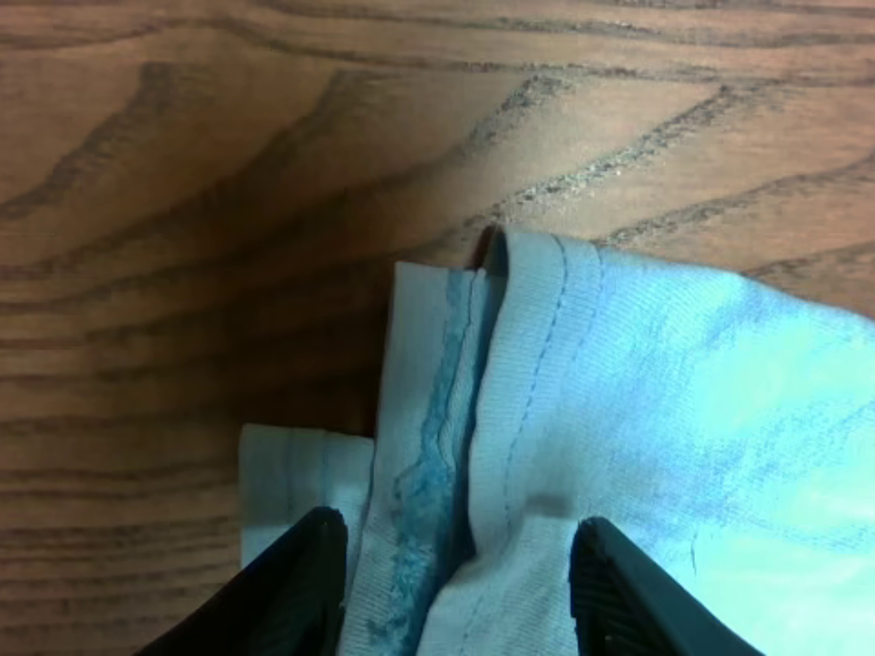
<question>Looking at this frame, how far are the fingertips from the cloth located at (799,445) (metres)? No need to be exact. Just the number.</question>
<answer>0.07</answer>
